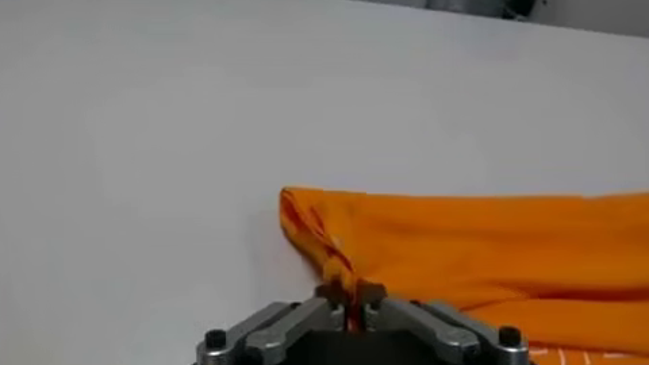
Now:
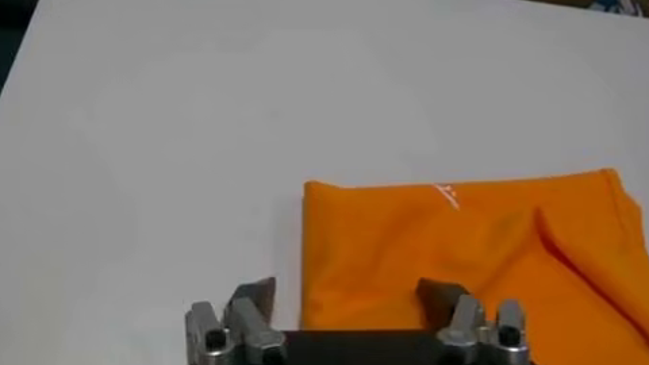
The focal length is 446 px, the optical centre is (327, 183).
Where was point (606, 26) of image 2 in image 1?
[559, 40]
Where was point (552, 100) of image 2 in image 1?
[449, 91]
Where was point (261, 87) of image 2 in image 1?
[135, 65]
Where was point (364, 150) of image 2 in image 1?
[204, 114]
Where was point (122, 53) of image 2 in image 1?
[23, 38]
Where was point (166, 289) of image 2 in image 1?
out of view
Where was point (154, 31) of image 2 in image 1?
[64, 26]
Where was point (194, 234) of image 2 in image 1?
out of view
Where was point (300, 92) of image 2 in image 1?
[170, 71]
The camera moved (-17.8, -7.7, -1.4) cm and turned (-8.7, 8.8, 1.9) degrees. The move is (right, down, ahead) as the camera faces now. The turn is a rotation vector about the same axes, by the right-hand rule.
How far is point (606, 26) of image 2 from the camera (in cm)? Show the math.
In image 1: (559, 40)
Lens distortion: small
Corrected for the turn = (559, 40) rotated by (8.7, -8.8, -1.9) degrees = (483, -33)
Shift in x = 483 - 606 = -123 px
Pixels from centre = 483 - 327 = 156 px
Depth = (focal length × move right - pixels from centre × move ahead) / shift = (446 × (-17.8) - 156 × (-1.4)) / (-123) = (-7938.8 - (-218.4)) / (-123) = -7720.4 / (-123) = 62.8 cm
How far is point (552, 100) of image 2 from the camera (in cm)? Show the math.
In image 1: (449, 91)
Lens distortion: small
Corrected for the turn = (449, 91) rotated by (8.7, -8.8, -1.9) degrees = (377, 18)
Shift in x = 377 - 552 = -175 px
Pixels from centre = 377 - 327 = 50 px
Depth = (focal length × move right - pixels from centre × move ahead) / shift = (446 × (-17.8) - 50 × (-1.4)) / (-175) = (-7938.8 - (-70)) / (-175) = -7868.8 / (-175) = 45.0 cm
